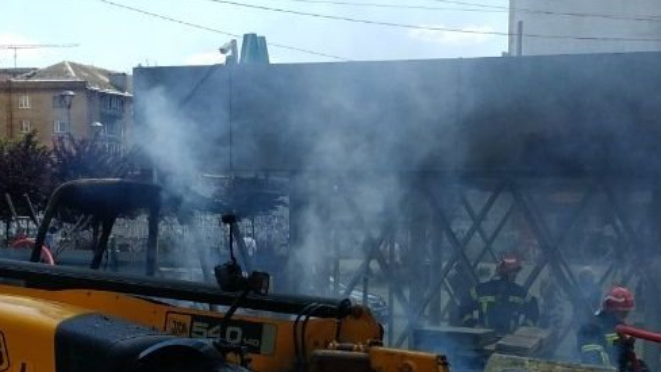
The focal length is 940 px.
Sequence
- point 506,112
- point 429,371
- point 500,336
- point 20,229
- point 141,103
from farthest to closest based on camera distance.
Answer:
point 20,229, point 141,103, point 506,112, point 500,336, point 429,371

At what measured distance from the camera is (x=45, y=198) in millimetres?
29906

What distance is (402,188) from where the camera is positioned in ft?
33.7

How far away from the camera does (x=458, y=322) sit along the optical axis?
997 cm

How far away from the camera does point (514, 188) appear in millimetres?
9948

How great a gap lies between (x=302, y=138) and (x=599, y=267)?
242 inches

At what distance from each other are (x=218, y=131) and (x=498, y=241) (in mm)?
8385

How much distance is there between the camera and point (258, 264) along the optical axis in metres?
11.3

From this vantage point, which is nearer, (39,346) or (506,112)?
(39,346)

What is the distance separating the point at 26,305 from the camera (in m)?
6.10

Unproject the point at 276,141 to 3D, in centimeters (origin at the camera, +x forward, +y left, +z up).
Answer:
(1062, 60, 50)

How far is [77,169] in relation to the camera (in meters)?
29.3

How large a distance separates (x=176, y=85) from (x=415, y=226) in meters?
3.26

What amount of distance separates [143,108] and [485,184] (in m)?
4.16

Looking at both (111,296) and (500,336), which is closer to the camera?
(111,296)

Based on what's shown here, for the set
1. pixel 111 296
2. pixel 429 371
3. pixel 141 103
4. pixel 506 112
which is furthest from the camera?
pixel 141 103

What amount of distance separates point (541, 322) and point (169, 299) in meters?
5.04

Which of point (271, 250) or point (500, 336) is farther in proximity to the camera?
point (271, 250)

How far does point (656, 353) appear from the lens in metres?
9.57

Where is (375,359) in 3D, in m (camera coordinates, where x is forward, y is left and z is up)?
(5.49, -0.26, -1.02)

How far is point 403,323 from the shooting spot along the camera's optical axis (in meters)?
11.1

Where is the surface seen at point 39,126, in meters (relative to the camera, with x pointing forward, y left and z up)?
(78.72, 23.92, 4.89)

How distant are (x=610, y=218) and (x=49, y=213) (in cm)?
624
